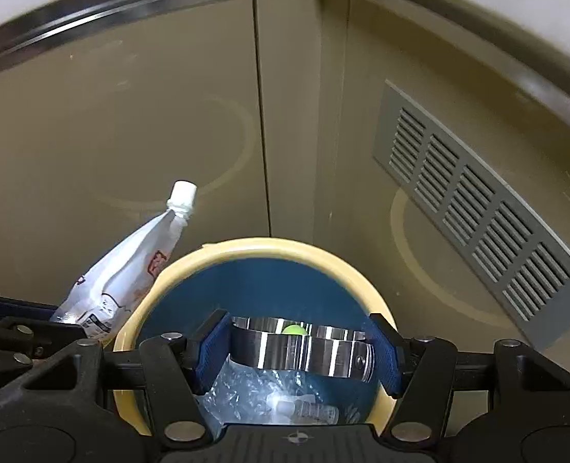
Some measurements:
The spot at (150, 124) has a depth from the camera of 346 millimeters.
Seen from the camera, the spot at (423, 281) lies at a depth of 348 millimeters.
Out of the spot at (37, 235) and the spot at (547, 208), the one further from the camera is the spot at (37, 235).
When the spot at (110, 71) and the spot at (127, 280) are compared by camera distance, the farther is the spot at (110, 71).
